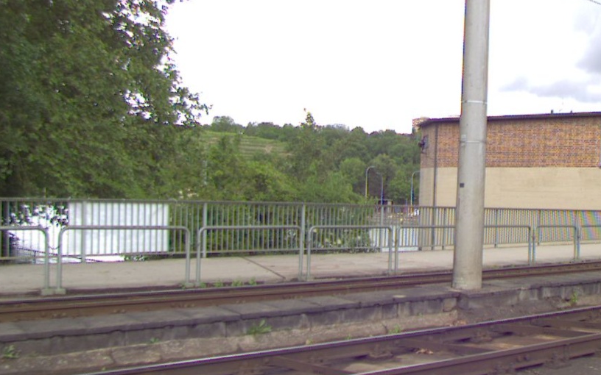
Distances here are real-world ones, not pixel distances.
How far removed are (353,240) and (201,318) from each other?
36.1 ft

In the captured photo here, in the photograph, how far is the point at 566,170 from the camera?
33340mm

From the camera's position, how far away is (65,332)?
6.68 meters

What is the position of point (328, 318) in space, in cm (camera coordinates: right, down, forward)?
(32, 140, 810)

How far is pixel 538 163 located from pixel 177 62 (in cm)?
1814

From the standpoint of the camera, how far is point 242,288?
1069 cm

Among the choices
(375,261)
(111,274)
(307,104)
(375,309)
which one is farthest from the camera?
(307,104)

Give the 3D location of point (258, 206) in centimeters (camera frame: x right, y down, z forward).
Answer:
(-93, 44, 1708)

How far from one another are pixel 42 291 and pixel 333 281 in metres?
4.32

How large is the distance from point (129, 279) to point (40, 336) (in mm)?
5589

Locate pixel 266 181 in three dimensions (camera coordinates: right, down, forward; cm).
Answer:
(-78, -12, 1769)

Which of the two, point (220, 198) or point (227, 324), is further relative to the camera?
point (220, 198)

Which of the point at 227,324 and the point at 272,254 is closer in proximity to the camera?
the point at 227,324

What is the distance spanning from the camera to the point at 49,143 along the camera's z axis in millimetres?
24667

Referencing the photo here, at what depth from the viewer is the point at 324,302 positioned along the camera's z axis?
8.07m

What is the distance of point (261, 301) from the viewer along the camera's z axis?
30.4ft

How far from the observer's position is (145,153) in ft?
103

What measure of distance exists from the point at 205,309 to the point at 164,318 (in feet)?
1.82

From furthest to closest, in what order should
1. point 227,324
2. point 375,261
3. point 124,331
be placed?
point 375,261
point 227,324
point 124,331

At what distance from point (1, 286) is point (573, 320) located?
8.03 m

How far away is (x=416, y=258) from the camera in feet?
55.4

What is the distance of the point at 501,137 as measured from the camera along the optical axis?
35.7 meters

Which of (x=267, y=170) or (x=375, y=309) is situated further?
(x=267, y=170)
